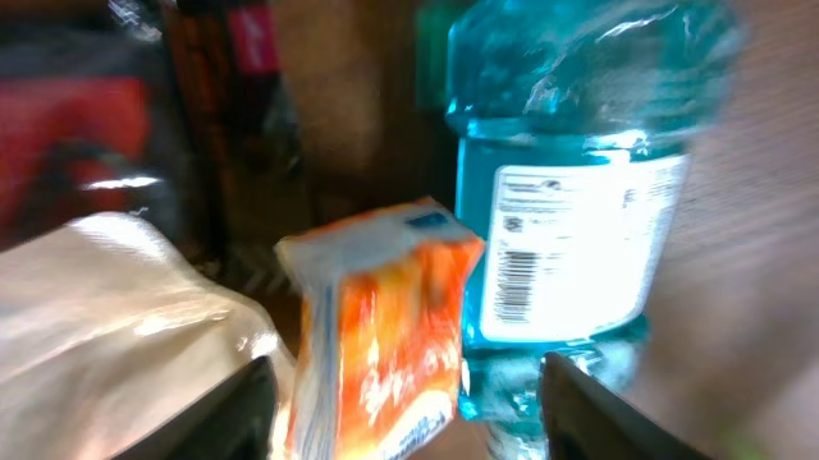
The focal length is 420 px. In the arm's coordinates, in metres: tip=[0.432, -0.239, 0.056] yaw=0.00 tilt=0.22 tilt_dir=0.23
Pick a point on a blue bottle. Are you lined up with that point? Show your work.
Blue bottle: at (590, 78)
Where the gripper would land: (399, 353)
Error right in the image ≈ 0.051 m
Error up in the image ≈ 0.063 m
Image right, in the arm's axes = (cos(yaw), sin(yaw)) = (cos(0.00), sin(0.00)) = (1.000, 0.000)
Image up, in the arm's axes = (-sin(yaw), cos(yaw)) = (0.000, 1.000)
Move = error right × image right + error up × image up = 0.051 × (1.000, 0.000) + 0.063 × (0.000, 1.000) = (0.051, 0.063) m
Goal = tip + move = (0.432, -0.239) + (0.051, 0.063) = (0.483, -0.176) m
Length of the move = √(0.051² + 0.063²) = 0.081 m
Lined up (within 0.02 m)? 0.081 ≥ 0.02, so no
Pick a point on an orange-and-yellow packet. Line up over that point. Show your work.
Orange-and-yellow packet: at (379, 267)
Where the gripper would land: (399, 353)
Error right in the image ≈ -0.005 m
Error up in the image ≈ 0.023 m
Image right, in the arm's axes = (cos(yaw), sin(yaw)) = (cos(0.00), sin(0.00)) = (1.000, 0.000)
Image up, in the arm's axes = (-sin(yaw), cos(yaw)) = (0.000, 1.000)
Move = error right × image right + error up × image up = -0.005 × (1.000, 0.000) + 0.023 × (0.000, 1.000) = (-0.005, 0.023) m
Goal = tip + move = (0.432, -0.239) + (-0.005, 0.023) = (0.427, -0.216) m
Length of the move = √((-0.005)² + 0.023²) = 0.024 m
Lined up before moving (within 0.02 m)? 0.024 ≥ 0.02, so no
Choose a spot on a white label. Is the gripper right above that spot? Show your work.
White label: at (581, 216)
Where the gripper would land: (399, 353)
Error right in the image ≈ 0.054 m
Error up in the image ≈ 0.026 m
Image right, in the arm's axes = (cos(yaw), sin(yaw)) = (cos(0.00), sin(0.00)) = (1.000, 0.000)
Image up, in the arm's axes = (-sin(yaw), cos(yaw)) = (0.000, 1.000)
Move = error right × image right + error up × image up = 0.054 × (1.000, 0.000) + 0.026 × (0.000, 1.000) = (0.054, 0.026) m
Goal = tip + move = (0.432, -0.239) + (0.054, 0.026) = (0.486, -0.213) m
Length of the move = √(0.054² + 0.026²) = 0.060 m
Lined up (within 0.02 m)? 0.060 ≥ 0.02, so no
